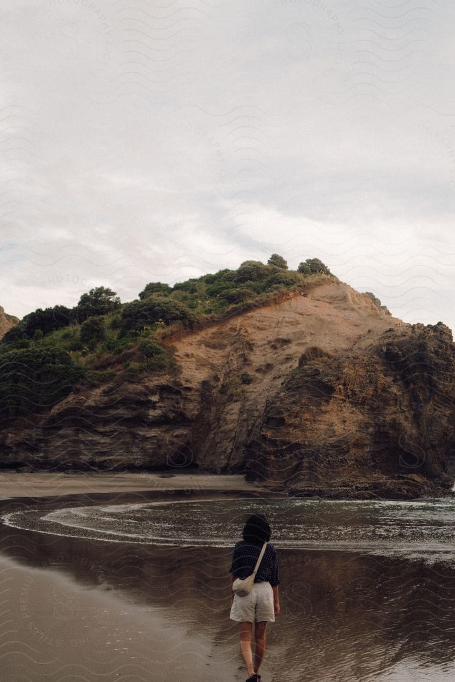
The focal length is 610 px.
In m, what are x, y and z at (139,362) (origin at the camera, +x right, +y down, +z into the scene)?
(-6.40, 1.66, 44.59)

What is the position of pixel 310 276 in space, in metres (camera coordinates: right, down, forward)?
(8.05, -6.16, 59.86)

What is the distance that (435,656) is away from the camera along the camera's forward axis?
651 cm

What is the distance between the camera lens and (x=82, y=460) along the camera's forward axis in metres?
40.6

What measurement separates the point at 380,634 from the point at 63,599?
14.4 ft

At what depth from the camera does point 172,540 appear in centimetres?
1485

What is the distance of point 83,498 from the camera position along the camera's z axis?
88.2 ft

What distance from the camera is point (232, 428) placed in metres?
39.2

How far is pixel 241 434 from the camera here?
37.6 metres

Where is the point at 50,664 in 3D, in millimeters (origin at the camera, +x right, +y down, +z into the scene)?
(-1746, 3191, 5863)

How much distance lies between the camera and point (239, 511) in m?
22.5

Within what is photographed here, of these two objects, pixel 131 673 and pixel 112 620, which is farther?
pixel 112 620

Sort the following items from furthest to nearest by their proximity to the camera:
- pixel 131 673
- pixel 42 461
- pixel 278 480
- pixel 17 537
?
pixel 42 461 → pixel 278 480 → pixel 17 537 → pixel 131 673

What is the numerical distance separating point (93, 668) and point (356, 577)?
6.19 metres

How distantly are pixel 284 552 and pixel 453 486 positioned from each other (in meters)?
22.6

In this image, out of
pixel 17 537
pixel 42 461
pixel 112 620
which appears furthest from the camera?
pixel 42 461

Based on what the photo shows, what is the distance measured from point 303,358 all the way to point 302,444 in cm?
674

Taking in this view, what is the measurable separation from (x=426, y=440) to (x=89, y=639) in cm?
2942

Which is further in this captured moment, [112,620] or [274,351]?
[274,351]

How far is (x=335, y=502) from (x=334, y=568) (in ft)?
51.0

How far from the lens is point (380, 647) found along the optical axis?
22.3 feet

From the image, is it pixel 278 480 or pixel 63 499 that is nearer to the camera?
pixel 63 499

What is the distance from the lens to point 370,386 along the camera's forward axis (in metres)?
34.1
